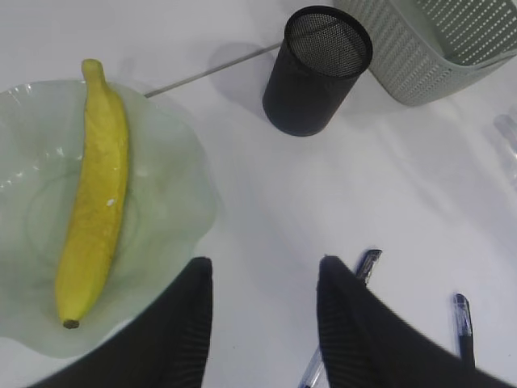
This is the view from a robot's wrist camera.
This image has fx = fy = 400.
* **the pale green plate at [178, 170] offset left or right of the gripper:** 7.6 centimetres to the left
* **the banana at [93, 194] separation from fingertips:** 23.8 centimetres
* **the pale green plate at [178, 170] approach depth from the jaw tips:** 23.5 centimetres
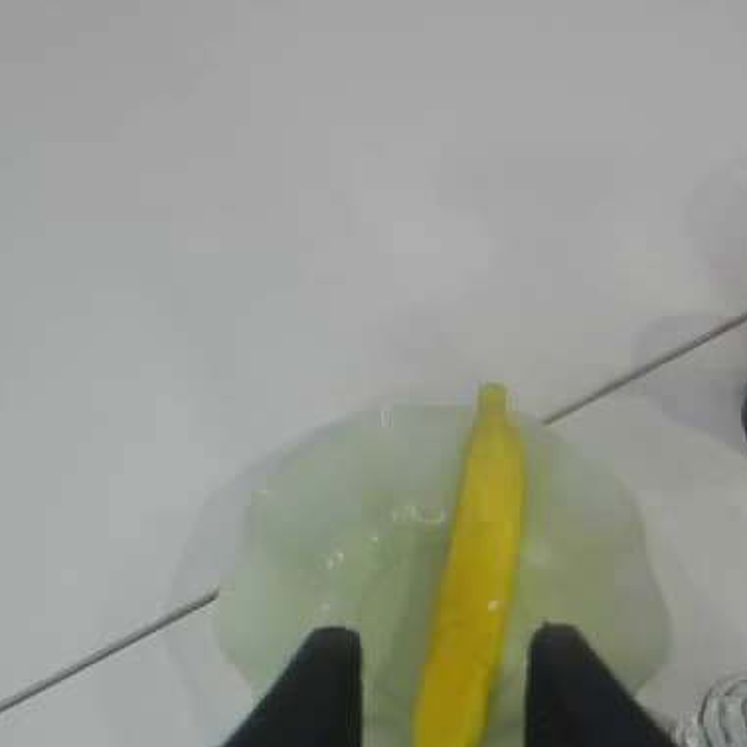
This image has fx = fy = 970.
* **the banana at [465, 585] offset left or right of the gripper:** 1.6 centimetres to the right
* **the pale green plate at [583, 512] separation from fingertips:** 40.4 centimetres
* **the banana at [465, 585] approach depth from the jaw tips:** 33.6 centimetres
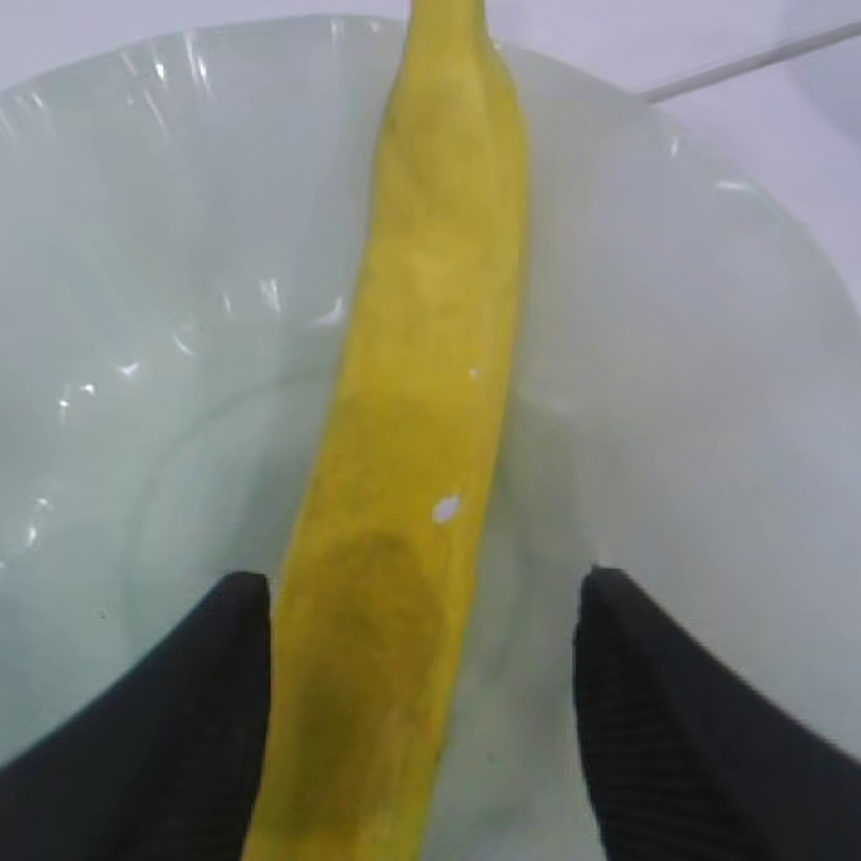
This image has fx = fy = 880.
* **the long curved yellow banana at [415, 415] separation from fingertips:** 5.8 centimetres
